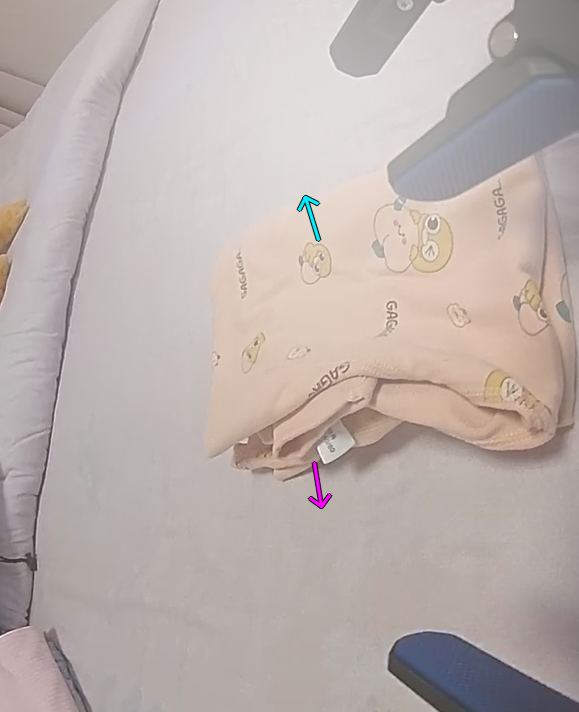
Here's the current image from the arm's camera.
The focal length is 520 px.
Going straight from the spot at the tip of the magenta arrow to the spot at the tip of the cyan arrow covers 0.226 m.
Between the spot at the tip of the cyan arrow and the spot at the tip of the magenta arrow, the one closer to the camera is the spot at the tip of the magenta arrow.
